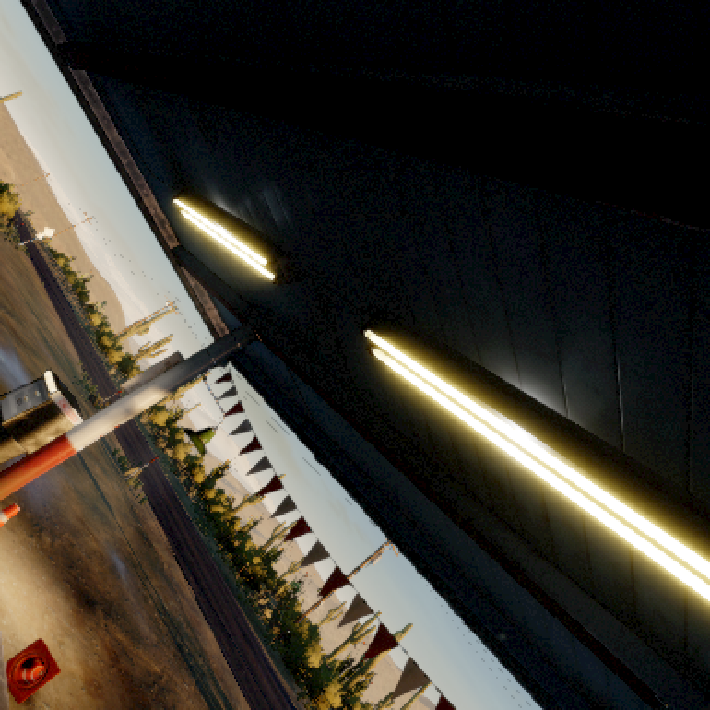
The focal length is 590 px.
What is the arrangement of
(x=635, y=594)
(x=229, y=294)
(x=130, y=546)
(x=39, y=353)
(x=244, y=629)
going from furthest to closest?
(x=244, y=629) > (x=39, y=353) > (x=130, y=546) > (x=229, y=294) > (x=635, y=594)

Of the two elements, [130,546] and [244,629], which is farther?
[244,629]

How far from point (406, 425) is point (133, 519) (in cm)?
1455

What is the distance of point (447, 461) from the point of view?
5.13 metres

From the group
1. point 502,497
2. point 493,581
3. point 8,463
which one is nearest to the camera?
point 502,497

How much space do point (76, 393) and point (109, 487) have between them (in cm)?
761

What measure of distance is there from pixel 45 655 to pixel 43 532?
3.93m

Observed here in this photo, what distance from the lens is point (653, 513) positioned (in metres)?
2.63

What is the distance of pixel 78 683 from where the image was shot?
320 inches

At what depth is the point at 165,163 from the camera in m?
7.95

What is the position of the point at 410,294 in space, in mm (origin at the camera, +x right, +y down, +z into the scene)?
(373, -403, 3759)

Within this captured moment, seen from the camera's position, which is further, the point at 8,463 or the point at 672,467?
the point at 8,463

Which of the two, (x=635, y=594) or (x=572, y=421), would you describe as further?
(x=635, y=594)

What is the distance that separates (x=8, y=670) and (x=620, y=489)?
264 inches

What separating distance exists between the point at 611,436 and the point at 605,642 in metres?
1.90

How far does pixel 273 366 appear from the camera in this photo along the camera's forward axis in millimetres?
9941

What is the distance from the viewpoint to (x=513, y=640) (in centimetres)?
645

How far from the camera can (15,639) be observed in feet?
24.5

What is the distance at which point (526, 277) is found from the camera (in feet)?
8.49

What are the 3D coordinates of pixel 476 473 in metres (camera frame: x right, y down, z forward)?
(0.98, 0.90, 4.66)

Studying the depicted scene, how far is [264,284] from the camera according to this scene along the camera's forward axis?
7.11 metres

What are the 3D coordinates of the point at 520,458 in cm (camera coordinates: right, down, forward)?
(94, 56, 328)

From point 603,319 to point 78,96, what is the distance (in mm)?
9399
